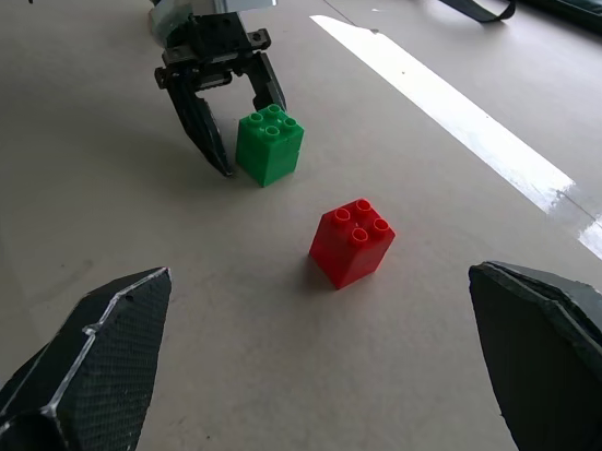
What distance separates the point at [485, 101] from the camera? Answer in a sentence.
The point at [485, 101] has a depth from the camera of 16.2 inches.
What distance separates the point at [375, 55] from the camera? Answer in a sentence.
The point at [375, 55] has a depth from the camera of 16.9 inches.
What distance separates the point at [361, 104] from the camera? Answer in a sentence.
The point at [361, 104] has a depth from the camera of 14.6 inches.
